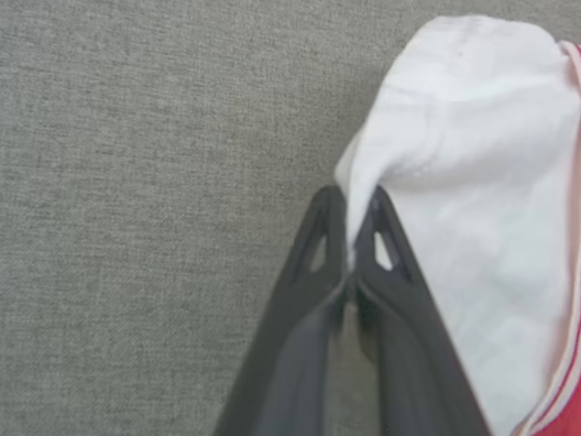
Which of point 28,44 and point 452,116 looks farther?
point 28,44

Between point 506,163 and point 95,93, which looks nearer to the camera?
point 506,163

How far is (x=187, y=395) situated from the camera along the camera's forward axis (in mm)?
167

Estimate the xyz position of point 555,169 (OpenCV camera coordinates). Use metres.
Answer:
(0.085, -0.016, 0.166)

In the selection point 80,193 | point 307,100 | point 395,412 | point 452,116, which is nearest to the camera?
point 395,412

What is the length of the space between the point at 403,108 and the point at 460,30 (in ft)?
0.131

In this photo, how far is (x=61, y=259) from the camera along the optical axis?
16.3 centimetres

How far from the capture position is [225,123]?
184 mm

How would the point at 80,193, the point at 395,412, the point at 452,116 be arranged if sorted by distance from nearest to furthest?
the point at 395,412
the point at 452,116
the point at 80,193

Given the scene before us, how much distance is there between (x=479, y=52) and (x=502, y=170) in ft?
0.119

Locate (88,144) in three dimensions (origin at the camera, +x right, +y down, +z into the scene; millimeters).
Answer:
(-63, -23, 171)

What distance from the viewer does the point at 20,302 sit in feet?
0.521

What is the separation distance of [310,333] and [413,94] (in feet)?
0.291

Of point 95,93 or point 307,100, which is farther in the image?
point 307,100

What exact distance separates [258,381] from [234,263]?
0.361 feet

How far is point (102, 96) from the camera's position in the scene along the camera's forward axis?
0.575 feet

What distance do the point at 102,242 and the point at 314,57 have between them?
100mm

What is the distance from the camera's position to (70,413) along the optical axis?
0.158 meters

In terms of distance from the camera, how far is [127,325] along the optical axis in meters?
0.165

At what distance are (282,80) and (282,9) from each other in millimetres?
31

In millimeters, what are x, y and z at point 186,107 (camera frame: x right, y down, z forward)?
(-35, -38, 182)

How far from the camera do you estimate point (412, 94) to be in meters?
0.141

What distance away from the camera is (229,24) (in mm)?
193
